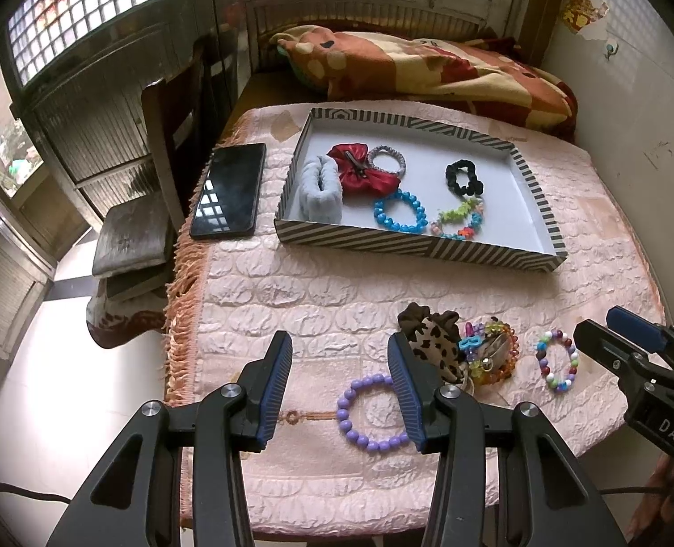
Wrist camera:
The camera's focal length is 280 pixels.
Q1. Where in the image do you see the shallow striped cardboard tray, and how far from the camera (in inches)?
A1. column 413, row 246, 9.8 in

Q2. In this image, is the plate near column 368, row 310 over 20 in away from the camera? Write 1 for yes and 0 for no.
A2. This image doesn't seem to have a plate in it.

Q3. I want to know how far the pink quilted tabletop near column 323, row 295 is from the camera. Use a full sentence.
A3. In this image, the depth of the pink quilted tabletop near column 323, row 295 is roughly 9.6 in.

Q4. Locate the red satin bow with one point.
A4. column 364, row 173

